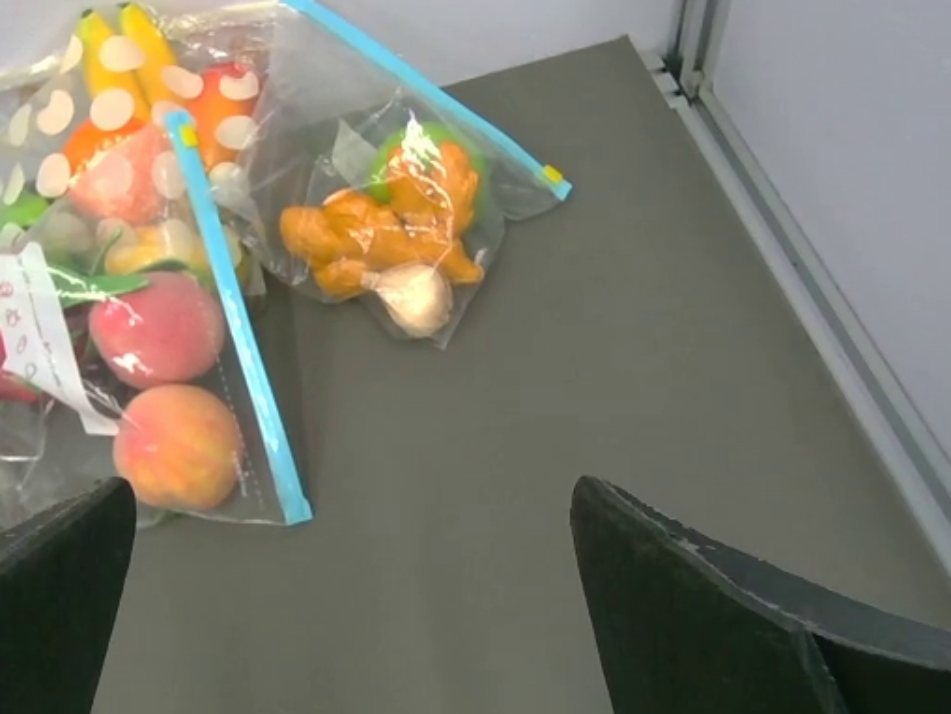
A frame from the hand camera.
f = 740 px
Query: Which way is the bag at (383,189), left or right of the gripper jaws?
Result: Right.
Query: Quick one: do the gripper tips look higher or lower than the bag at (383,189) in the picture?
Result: Lower.
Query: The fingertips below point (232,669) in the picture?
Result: No.
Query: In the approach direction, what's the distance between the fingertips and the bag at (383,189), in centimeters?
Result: 30.5 cm.
